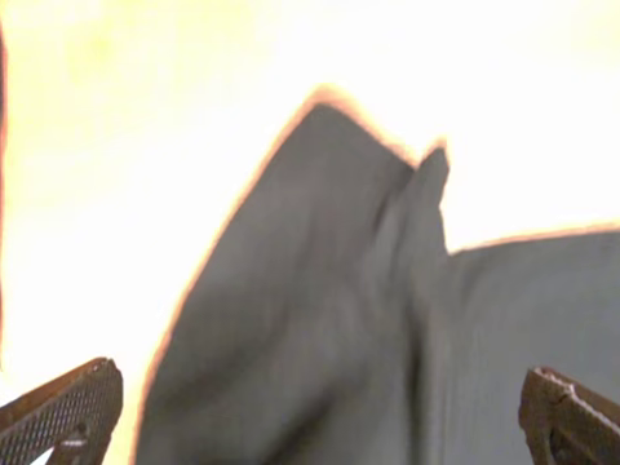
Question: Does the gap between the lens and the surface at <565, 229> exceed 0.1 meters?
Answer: yep

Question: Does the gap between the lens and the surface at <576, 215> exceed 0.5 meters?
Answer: nope

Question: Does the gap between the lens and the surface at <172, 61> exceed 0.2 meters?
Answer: yep

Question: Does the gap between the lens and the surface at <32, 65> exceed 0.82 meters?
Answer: nope

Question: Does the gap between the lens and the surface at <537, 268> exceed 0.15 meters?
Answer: yep

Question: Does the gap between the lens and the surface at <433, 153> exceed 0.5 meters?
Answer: nope

